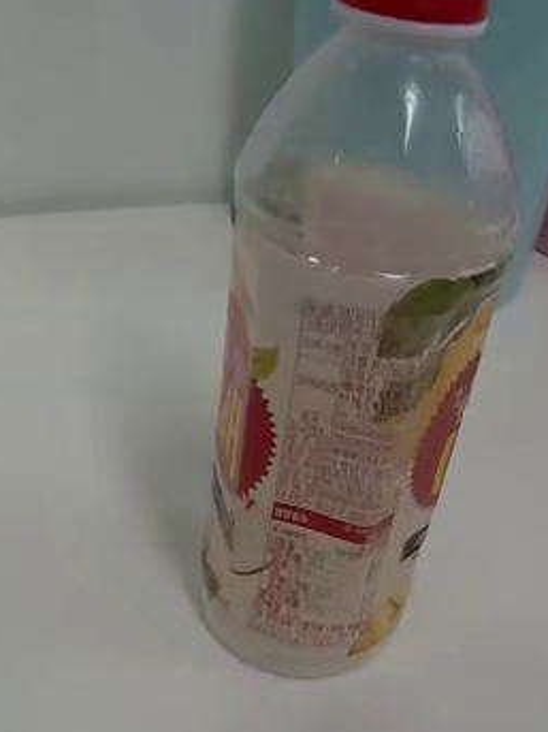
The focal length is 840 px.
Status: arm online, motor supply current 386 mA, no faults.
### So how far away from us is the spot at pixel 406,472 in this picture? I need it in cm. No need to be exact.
21 cm

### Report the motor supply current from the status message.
The motor supply current is 386 mA.

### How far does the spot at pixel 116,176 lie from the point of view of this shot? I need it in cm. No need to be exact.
50 cm

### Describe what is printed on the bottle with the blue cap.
The cap is red; the label shows fruit, leaves and small text.

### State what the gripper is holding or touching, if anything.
No gripper is visible, and nothing is seen being held or touched.

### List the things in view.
Plastic bottle, white surface, pale wall, blue-green object.

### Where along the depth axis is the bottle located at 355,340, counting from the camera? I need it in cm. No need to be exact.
19 cm

